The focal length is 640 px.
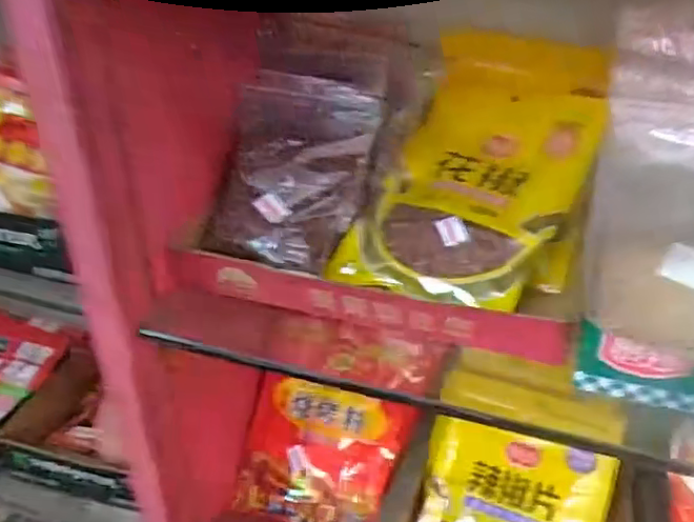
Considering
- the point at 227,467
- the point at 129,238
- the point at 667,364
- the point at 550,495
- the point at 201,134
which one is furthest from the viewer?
the point at 227,467

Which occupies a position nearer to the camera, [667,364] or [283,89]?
[667,364]

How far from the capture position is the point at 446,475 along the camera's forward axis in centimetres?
57.2

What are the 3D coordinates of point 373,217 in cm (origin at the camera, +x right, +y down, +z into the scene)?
(2.1, -3.4, 50.1)

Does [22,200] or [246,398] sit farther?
[246,398]

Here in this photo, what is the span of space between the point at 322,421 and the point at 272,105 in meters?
0.308

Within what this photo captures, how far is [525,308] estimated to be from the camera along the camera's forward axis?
456mm

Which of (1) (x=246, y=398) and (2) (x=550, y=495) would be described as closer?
(2) (x=550, y=495)

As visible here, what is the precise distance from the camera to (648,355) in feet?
1.151

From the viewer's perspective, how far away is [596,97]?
18.41 inches

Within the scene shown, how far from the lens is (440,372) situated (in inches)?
24.82

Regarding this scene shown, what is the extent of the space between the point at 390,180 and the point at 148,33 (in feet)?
0.676

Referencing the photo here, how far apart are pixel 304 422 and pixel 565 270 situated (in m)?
0.302

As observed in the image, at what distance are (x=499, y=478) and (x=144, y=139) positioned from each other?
404mm

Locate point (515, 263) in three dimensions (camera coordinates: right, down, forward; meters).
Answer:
(0.116, 0.002, 0.439)

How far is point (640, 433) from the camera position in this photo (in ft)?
1.901

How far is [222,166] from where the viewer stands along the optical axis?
1.558 ft

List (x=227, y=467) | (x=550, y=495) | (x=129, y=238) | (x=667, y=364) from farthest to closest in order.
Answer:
(x=227, y=467), (x=550, y=495), (x=129, y=238), (x=667, y=364)

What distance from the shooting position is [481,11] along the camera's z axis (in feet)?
1.979

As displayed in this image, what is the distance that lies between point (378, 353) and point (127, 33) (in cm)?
37.5

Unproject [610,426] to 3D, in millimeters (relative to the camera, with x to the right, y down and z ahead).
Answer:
(239, 150, 581)

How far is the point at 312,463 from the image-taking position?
2.023ft

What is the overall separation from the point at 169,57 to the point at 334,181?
141 millimetres
